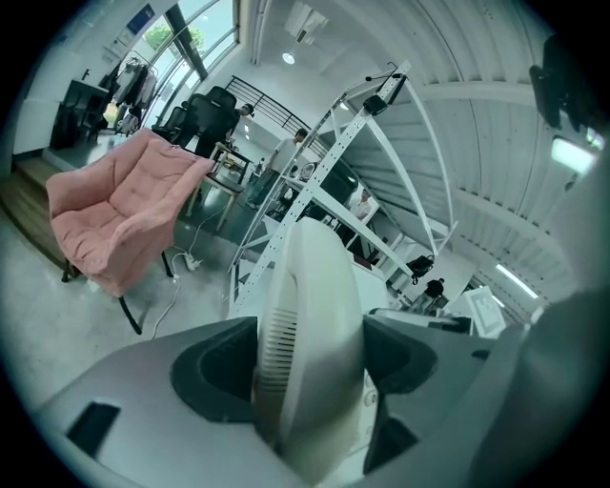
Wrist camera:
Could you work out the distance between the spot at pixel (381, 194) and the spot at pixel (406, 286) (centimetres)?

Around 445.7 centimetres

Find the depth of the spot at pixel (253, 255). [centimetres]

Around 134.3 centimetres

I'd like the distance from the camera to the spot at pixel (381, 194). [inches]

Around 51.2 inches

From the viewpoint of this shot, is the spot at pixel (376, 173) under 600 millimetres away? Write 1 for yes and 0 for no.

0

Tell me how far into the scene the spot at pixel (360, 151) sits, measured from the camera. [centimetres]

Around 83.9 centimetres

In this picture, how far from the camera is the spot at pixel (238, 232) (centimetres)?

Around 143.8 centimetres

